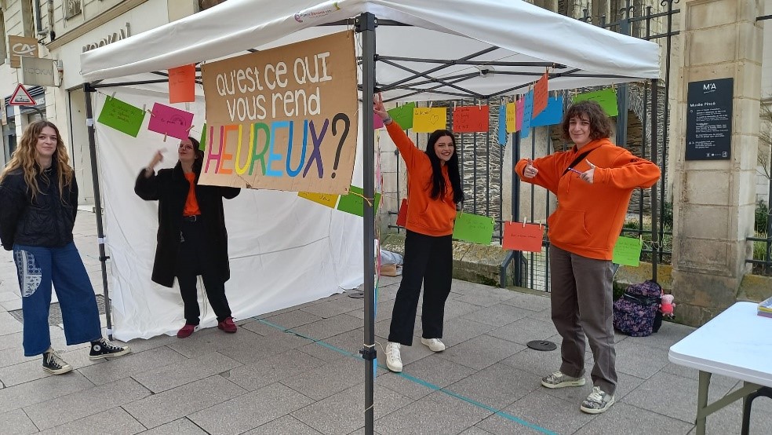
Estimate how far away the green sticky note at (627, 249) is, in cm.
383.6
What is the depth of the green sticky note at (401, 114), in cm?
446.1
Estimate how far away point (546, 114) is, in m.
3.98
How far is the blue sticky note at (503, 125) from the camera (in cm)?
474.2
